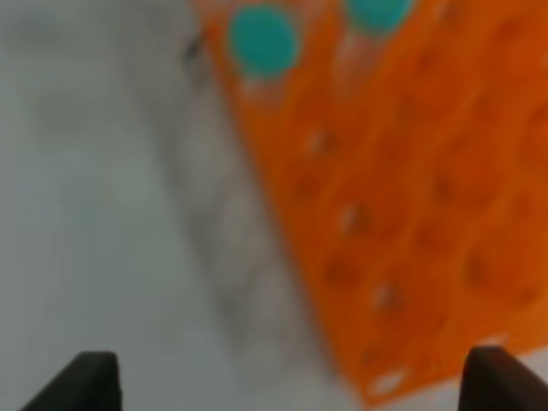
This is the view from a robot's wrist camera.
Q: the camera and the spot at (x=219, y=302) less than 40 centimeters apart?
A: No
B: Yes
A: B
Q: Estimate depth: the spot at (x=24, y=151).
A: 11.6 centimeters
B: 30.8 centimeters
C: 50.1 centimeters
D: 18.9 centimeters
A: B
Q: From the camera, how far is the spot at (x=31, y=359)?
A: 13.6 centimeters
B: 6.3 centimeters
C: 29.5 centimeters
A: C
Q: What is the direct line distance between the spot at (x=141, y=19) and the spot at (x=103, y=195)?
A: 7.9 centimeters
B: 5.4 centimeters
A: A
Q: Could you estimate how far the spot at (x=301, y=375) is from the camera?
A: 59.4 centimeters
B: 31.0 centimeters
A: B
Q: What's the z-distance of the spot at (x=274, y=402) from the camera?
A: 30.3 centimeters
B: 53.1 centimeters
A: A
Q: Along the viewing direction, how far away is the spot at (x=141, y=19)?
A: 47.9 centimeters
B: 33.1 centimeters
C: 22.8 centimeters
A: B
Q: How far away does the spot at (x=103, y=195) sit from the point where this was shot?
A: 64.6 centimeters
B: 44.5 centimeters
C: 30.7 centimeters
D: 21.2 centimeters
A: C
